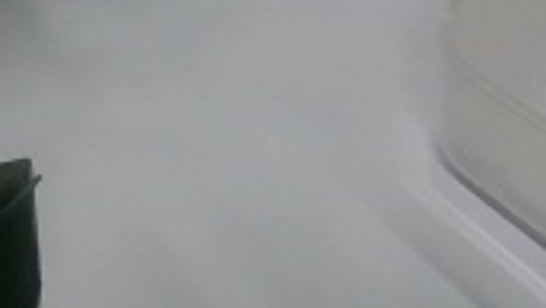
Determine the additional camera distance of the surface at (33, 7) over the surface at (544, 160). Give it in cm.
12.5

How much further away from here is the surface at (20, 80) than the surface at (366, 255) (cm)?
6.3

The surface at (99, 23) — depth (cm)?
30.7

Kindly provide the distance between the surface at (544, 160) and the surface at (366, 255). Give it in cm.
6.1

